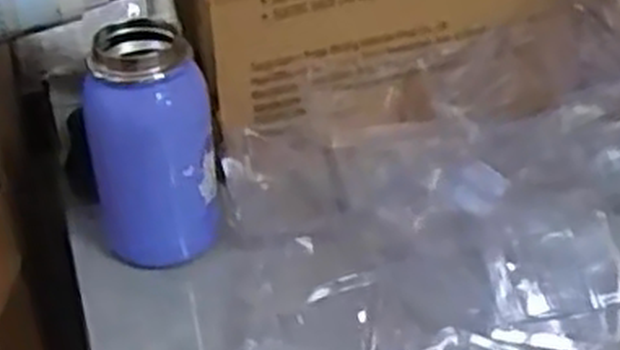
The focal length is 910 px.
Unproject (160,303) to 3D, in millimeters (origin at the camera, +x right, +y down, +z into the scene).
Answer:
(-91, 78, 548)

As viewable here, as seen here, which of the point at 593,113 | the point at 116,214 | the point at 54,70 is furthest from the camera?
the point at 54,70

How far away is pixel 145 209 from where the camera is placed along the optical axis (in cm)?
55.9

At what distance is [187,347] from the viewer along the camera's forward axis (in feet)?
1.685

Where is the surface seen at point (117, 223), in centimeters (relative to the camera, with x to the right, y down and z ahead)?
(-12.1, 3.1, 56.7)

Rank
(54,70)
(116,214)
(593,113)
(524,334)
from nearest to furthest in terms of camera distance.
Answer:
(524,334) < (116,214) < (593,113) < (54,70)

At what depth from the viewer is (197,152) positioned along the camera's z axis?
537mm

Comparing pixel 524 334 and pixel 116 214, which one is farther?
pixel 116 214

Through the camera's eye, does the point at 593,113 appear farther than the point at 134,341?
Yes

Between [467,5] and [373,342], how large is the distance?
0.257 meters

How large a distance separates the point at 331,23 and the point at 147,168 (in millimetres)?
162

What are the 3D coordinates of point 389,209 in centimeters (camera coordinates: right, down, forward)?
(4.8, 2.1, 55.6)

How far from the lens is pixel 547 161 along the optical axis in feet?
2.080

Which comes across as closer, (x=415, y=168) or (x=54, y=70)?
(x=415, y=168)

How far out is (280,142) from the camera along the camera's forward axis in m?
0.611

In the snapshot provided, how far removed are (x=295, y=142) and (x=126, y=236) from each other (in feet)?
0.420

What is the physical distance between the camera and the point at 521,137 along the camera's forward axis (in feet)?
2.108

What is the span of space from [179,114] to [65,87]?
279 millimetres

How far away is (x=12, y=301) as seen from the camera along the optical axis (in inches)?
29.03

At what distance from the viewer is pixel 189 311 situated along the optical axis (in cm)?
53.6

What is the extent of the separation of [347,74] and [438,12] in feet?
0.238

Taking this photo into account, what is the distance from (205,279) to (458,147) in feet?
0.597

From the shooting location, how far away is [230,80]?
604mm
